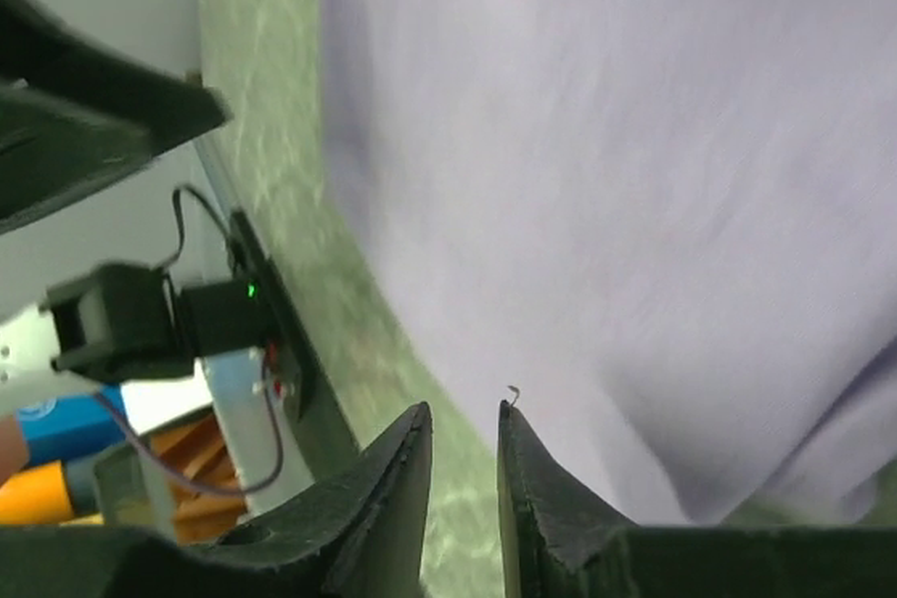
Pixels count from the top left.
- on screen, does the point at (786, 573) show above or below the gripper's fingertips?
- Below.
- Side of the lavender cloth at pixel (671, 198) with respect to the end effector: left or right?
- Right.
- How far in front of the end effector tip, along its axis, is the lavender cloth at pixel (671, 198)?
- 5.1cm.
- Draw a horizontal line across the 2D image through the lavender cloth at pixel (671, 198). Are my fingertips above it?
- No.
